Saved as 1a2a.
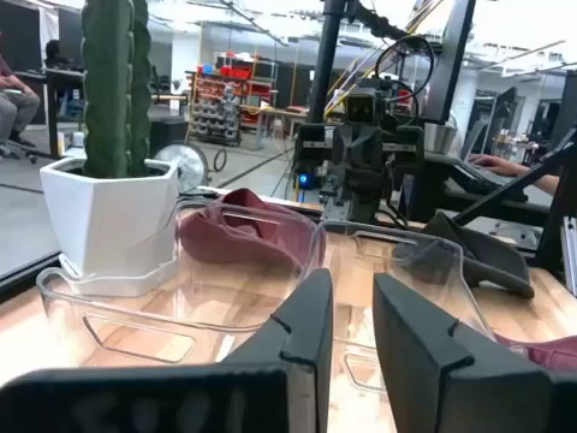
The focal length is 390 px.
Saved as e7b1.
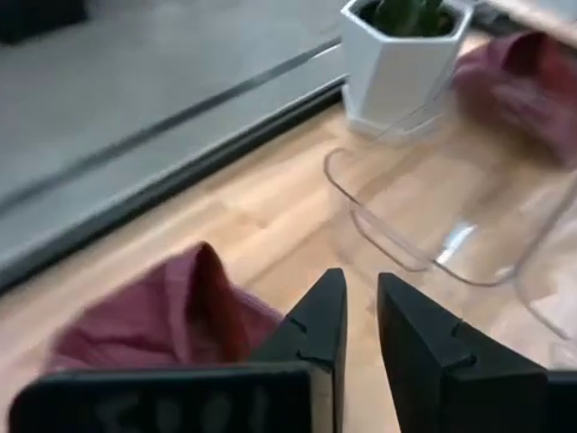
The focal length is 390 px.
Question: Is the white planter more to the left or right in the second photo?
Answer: right

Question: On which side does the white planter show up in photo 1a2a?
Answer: left

